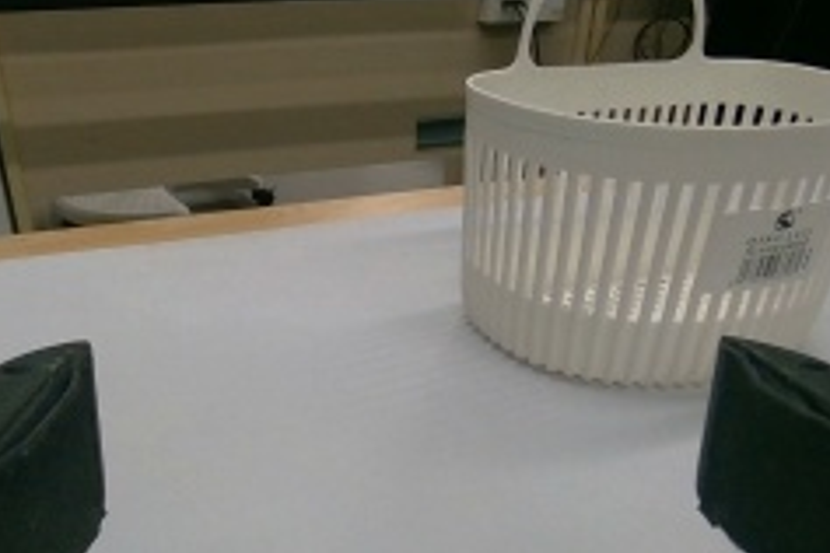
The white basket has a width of 0.156 m.
